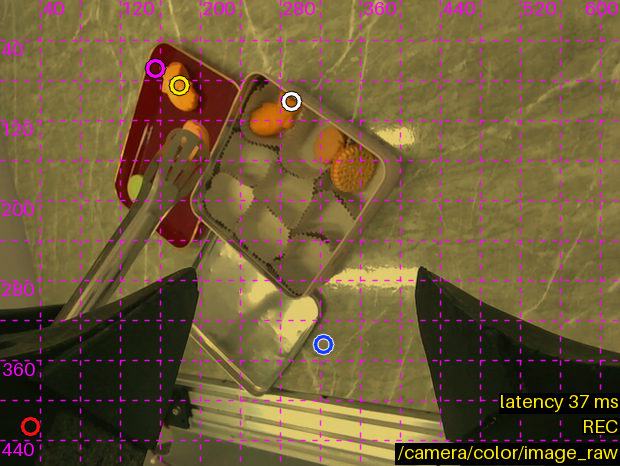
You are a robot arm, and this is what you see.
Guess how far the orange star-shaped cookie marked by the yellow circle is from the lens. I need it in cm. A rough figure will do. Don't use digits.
forty-seven centimetres
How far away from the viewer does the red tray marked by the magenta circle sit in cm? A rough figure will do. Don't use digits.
forty-nine centimetres
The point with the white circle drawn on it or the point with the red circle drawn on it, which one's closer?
the point with the red circle drawn on it
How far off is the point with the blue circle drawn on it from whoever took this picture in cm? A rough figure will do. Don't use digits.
forty-seven centimetres
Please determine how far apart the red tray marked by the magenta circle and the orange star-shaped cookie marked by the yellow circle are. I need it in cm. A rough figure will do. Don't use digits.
five centimetres
